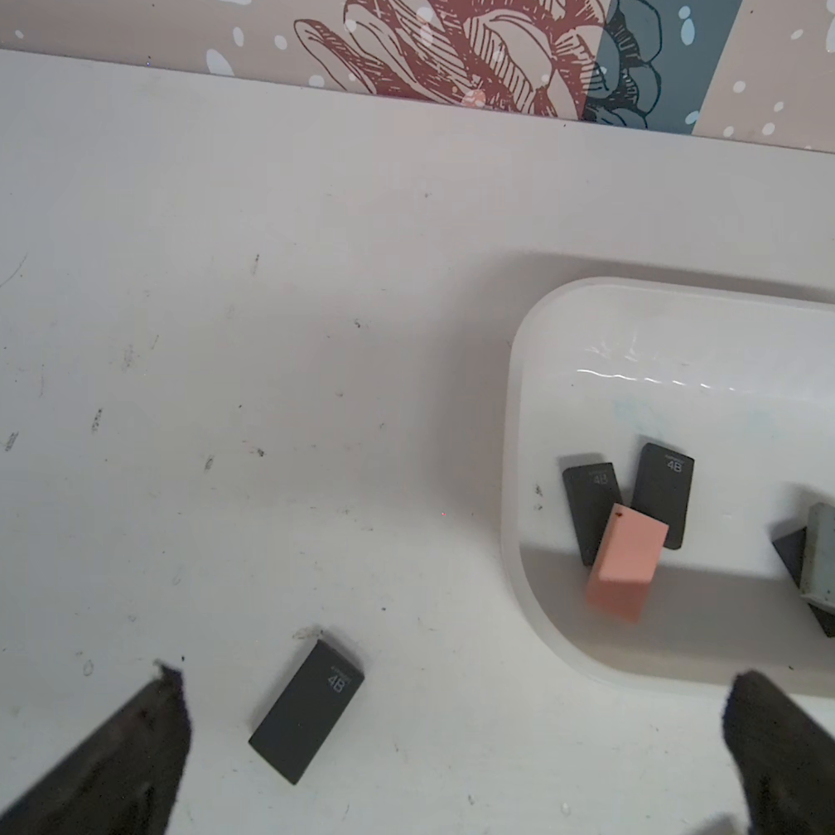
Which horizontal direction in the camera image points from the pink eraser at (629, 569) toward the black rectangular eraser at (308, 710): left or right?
Left.

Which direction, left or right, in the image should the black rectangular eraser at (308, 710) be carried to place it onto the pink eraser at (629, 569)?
Right.

